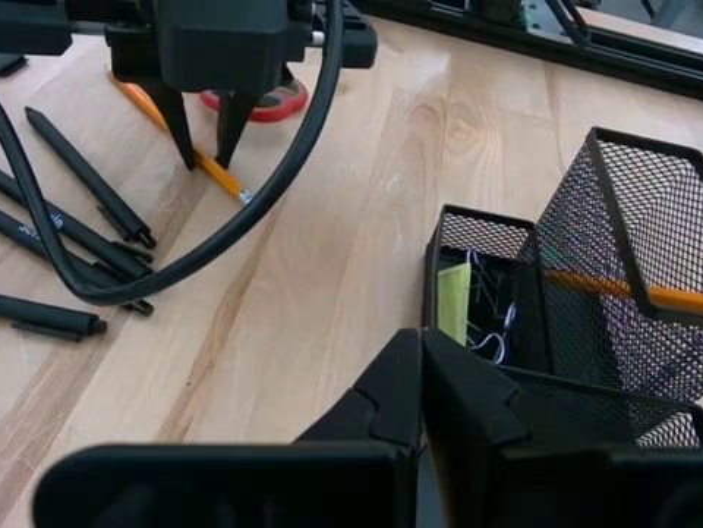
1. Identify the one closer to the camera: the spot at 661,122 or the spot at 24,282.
the spot at 24,282
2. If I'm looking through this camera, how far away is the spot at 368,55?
That's 27.3 cm.
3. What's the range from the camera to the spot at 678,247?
About 20.1 cm.
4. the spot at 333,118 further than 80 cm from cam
No.
